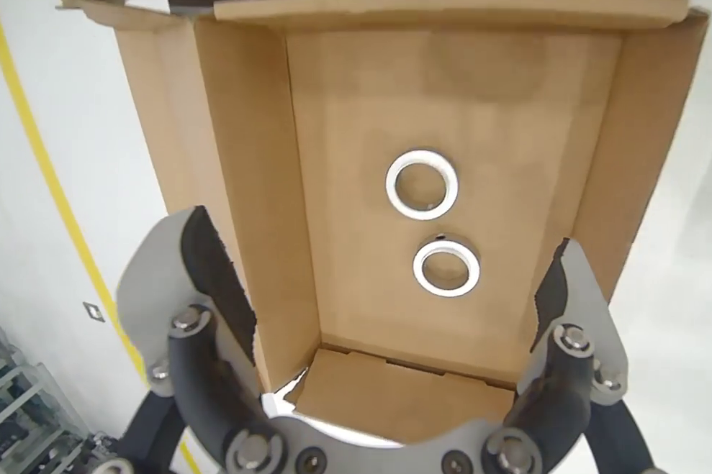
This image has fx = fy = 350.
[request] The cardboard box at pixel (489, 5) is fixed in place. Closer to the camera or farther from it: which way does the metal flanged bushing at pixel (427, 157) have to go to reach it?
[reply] closer
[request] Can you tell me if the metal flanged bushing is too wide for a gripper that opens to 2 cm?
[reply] yes
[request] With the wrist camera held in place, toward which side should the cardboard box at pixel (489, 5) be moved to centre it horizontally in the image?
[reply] left
